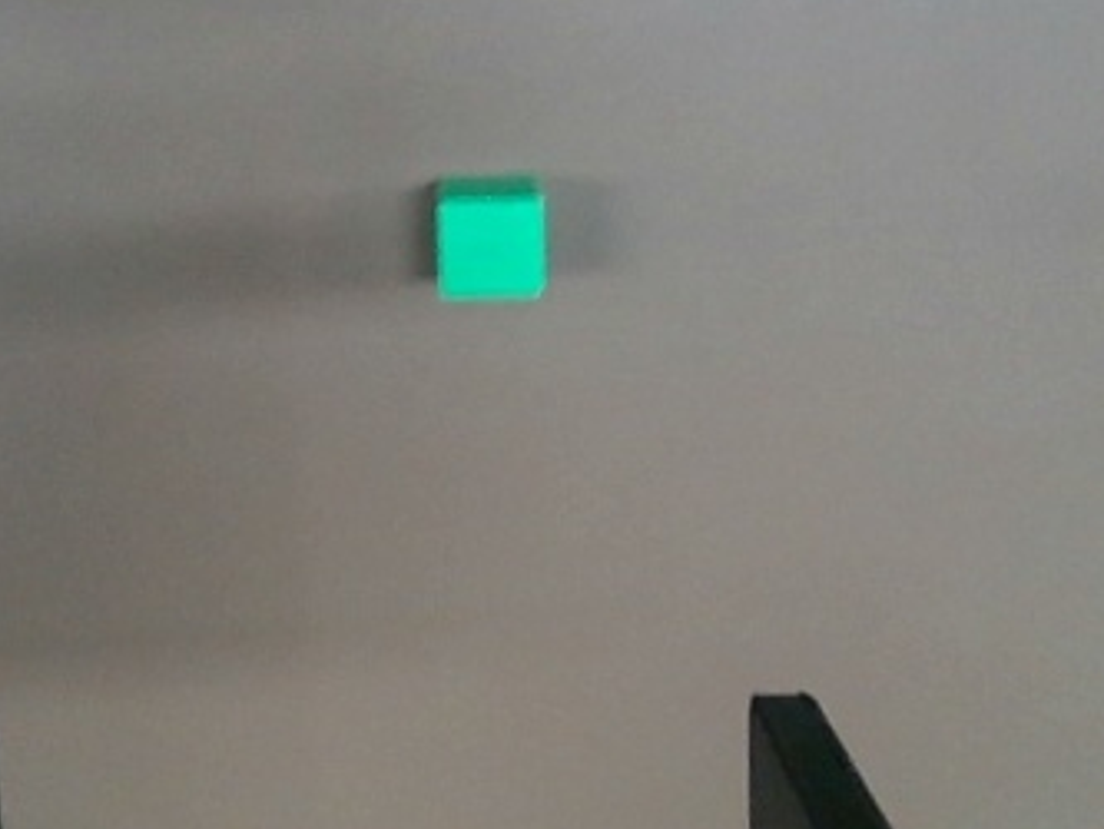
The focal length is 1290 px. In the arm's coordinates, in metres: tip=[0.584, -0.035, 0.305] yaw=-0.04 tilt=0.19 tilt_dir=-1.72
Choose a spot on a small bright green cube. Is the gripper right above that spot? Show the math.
Small bright green cube: at (492, 217)
Going straight down, the gripper lands at: (437, 159)
Offset right in the image ≈ 0.020 m
Offset up in the image ≈ -0.017 m
Image right, in the arm's axes = (cos(yaw), sin(yaw)) = (cos(-0.04), sin(-0.04)) = (0.999, -0.040)
Image up, in the arm's axes = (-sin(yaw), cos(yaw)) = (0.040, 0.999)
Move = offset right × image right + offset up × image up = 0.020 × (0.999, -0.040) + (-0.017) × (0.040, 0.999) = (0.019, -0.018) m
Target = tip + move = (0.584, -0.035) + (0.019, -0.018) = (0.603, -0.053) m
Length of the move = √(0.019² + (-0.018)²) = 0.026 m
Lined up (within 0.02 m)? 0.026 ≥ 0.02, so no
